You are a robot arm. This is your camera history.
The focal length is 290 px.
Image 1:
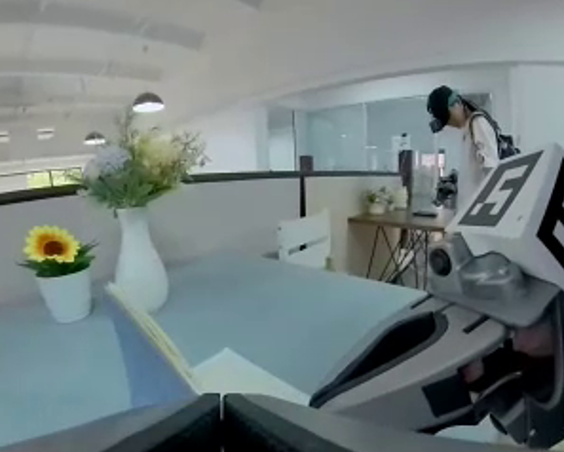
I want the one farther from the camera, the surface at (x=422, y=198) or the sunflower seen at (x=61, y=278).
the surface at (x=422, y=198)
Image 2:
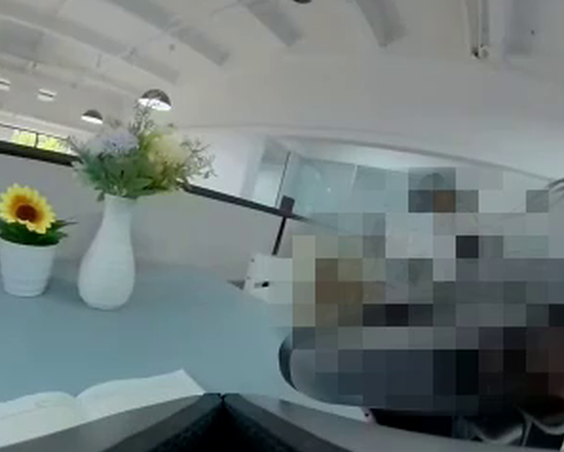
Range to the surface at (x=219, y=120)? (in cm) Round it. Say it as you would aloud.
four hundred seventy-eight centimetres
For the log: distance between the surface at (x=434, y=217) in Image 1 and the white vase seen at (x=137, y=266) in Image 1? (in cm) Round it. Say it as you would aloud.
one hundred eighty-seven centimetres
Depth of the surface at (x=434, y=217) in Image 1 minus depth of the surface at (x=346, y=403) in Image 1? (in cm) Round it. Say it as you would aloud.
one hundred seventy-two centimetres
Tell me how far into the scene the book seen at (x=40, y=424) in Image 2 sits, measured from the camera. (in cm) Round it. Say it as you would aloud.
sixteen centimetres
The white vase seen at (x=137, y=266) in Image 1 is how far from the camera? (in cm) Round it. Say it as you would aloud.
forty-six centimetres
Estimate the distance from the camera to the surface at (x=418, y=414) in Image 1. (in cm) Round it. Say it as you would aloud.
twelve centimetres
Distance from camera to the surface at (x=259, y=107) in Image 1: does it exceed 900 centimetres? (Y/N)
N
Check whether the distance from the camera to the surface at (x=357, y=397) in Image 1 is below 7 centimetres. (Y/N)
N
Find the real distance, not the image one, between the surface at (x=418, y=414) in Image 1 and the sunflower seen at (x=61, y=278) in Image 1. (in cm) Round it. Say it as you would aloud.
fifty-one centimetres
